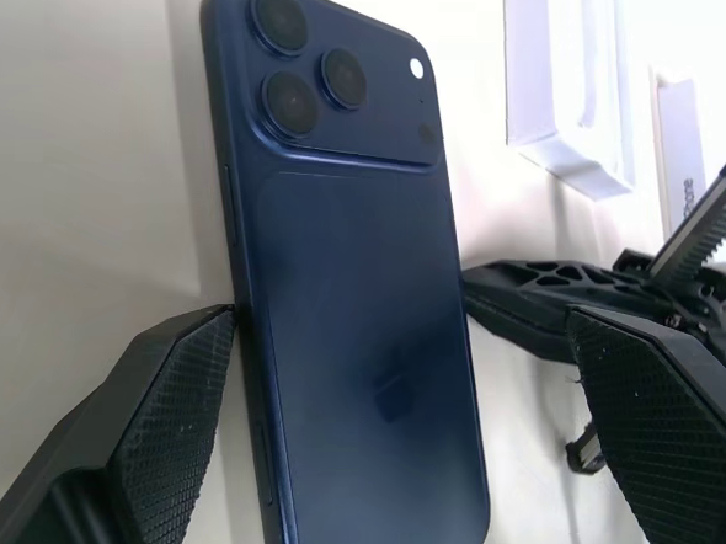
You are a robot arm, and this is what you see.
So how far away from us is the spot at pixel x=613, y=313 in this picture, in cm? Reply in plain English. From where the picture was taken, the spot at pixel x=613, y=313 is about 9.4 cm away.
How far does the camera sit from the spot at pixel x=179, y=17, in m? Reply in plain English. Measured from the camera, the spot at pixel x=179, y=17 is 0.100 m away.
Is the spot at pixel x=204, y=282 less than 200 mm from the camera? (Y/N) Y
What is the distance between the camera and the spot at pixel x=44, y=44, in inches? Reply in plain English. Seen from the camera, the spot at pixel x=44, y=44 lies at a depth of 3.3 in.
